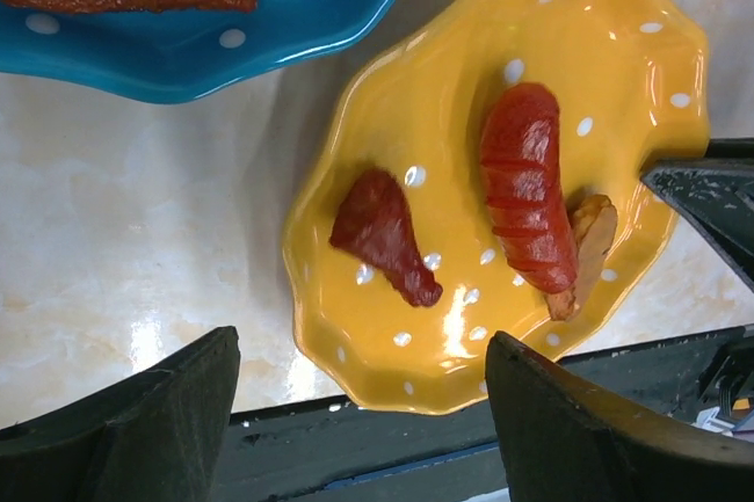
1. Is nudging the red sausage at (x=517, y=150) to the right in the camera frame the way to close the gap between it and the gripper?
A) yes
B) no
B
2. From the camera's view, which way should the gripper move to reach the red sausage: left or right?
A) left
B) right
B
